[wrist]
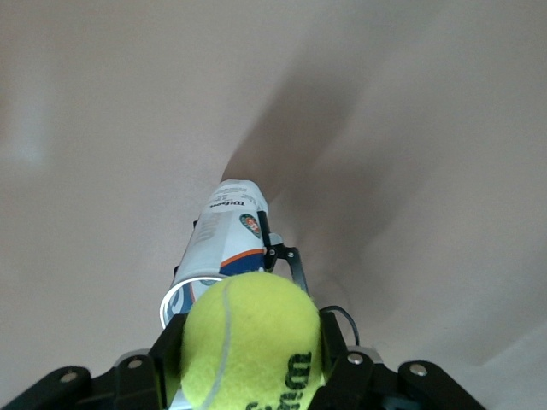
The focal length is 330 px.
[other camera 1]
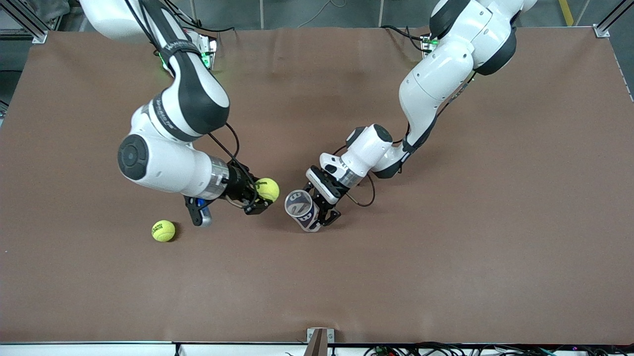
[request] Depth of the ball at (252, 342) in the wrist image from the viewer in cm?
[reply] Around 11.7 cm.
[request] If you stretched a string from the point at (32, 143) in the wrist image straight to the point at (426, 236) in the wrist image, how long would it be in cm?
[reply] Around 52.8 cm.
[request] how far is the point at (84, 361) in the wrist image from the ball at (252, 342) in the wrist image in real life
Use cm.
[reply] Around 70.5 cm.
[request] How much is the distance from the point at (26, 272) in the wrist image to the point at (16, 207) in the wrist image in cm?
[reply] Around 13.0 cm.
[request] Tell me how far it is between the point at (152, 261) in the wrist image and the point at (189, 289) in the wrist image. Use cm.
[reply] Around 24.9 cm.
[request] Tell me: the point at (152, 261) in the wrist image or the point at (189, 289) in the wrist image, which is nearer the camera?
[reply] The point at (189, 289) in the wrist image.
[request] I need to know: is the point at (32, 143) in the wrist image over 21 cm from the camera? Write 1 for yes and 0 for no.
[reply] 1
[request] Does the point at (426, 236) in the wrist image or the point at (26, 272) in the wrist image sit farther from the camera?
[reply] The point at (26, 272) in the wrist image.
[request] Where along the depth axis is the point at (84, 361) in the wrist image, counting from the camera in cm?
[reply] Around 65.3 cm.
